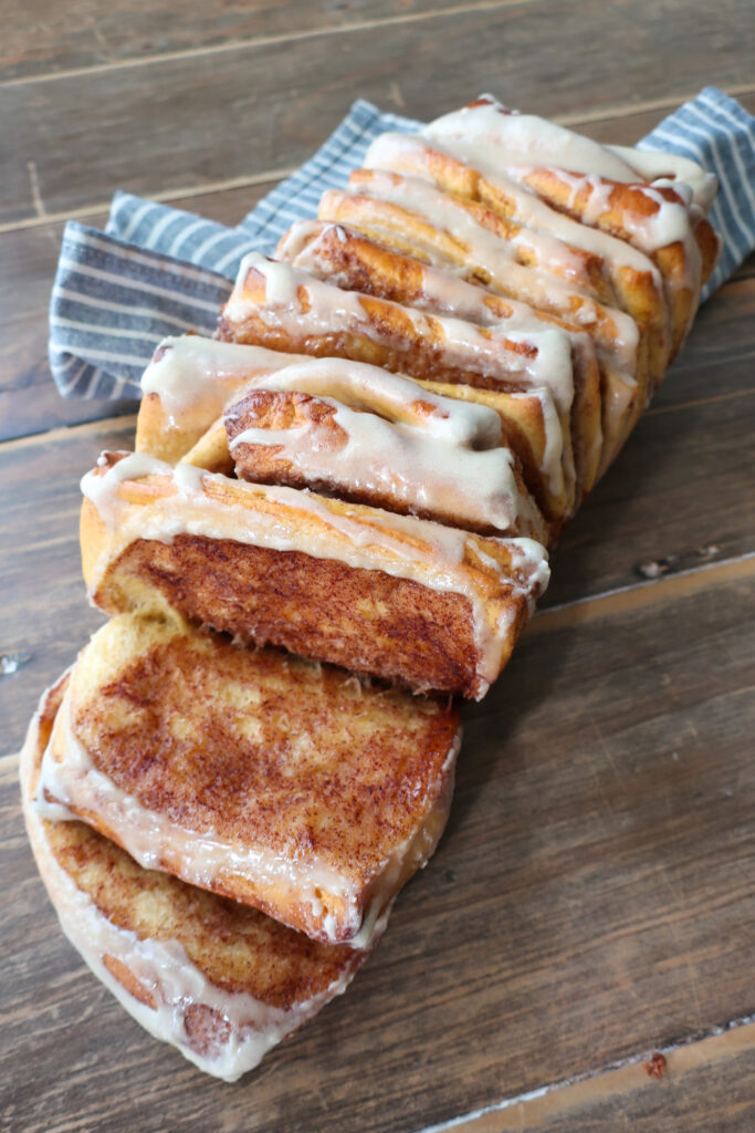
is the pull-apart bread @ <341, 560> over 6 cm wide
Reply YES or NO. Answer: YES.
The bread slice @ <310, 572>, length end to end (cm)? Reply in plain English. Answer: Measured along its longest side, the bread slice @ <310, 572> is about 10.7 cm.
